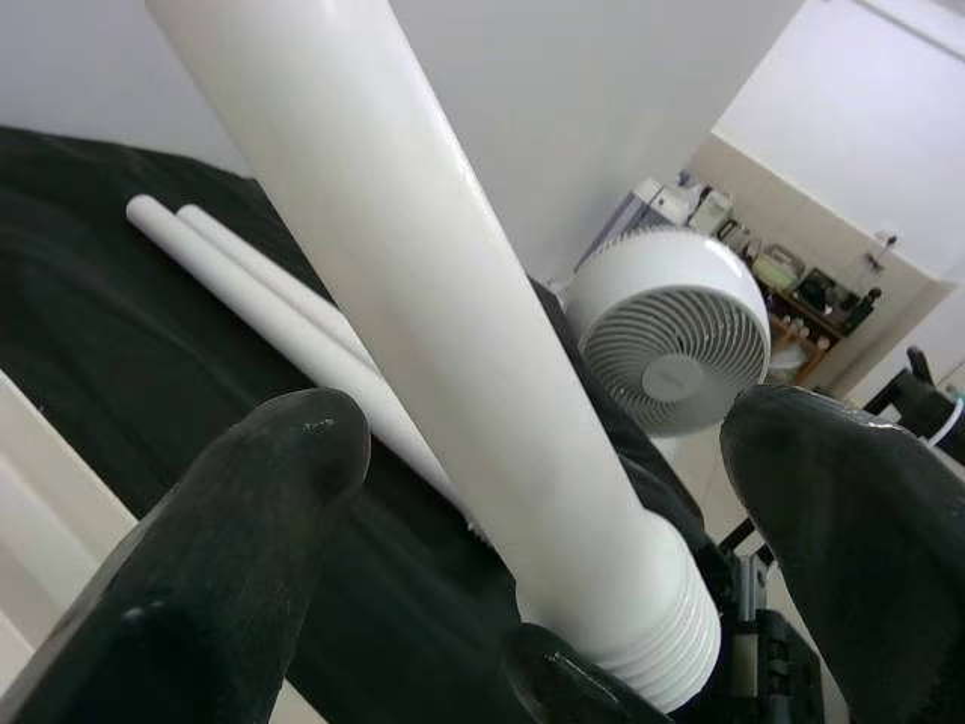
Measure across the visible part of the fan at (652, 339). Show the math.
Real span ≈ 22.7 cm
Opposite edges: (606, 386), (736, 256)
Apparent span = √((736 − 606)² + (386 − 256)²) = 184 px
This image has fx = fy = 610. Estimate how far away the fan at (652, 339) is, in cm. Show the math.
Distance from the camera = focal length × real span ÷ apparent span = 610 × 22.7 ÷ 184 = 75.3 cm
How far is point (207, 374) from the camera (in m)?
0.398
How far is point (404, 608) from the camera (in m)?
0.333
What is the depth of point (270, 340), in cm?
44.7
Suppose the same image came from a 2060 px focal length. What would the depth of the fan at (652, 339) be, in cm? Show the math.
Distance from the camera = focal length × real span ÷ apparent span = 2060 × 22.7 ÷ 184 = 254.1 cm
